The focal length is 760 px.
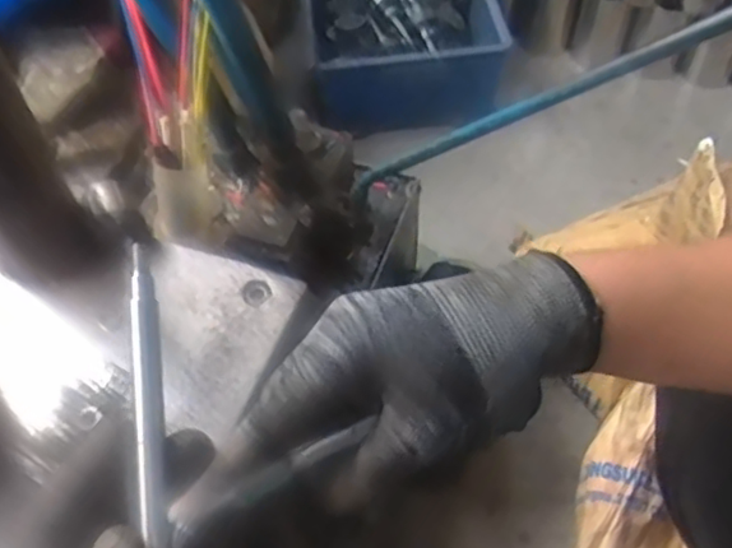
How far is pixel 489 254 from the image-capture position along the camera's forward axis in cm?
107.1

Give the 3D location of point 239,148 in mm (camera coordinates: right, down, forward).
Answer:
(-114, -110, 688)

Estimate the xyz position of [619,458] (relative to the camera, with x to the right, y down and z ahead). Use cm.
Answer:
(21.5, 15.8, 64.2)

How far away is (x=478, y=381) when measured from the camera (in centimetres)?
31.3

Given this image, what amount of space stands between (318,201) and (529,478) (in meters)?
0.422

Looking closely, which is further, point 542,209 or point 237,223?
point 542,209

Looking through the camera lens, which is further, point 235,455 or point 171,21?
point 171,21

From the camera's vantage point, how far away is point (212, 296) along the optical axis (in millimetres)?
522

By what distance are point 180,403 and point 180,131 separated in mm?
226

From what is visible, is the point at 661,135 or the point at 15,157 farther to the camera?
the point at 661,135

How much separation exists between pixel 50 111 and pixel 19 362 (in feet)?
0.893

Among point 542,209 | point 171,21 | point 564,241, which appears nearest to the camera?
point 171,21

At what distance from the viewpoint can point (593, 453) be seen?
2.149ft

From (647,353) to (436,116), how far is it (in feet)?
2.923

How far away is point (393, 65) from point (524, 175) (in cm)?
26.2

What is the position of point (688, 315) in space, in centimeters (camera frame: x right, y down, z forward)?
(14.7, 2.0, 34.8)

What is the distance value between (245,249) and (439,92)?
1.974 feet

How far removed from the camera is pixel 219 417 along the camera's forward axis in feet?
1.527

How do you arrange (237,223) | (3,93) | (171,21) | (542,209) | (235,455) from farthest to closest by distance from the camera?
(542,209) > (237,223) > (171,21) > (3,93) > (235,455)

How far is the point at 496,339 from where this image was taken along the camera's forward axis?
0.317 m

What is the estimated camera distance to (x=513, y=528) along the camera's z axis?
2.745 ft

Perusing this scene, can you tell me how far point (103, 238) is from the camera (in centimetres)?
52.2

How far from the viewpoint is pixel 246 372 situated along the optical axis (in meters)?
0.486
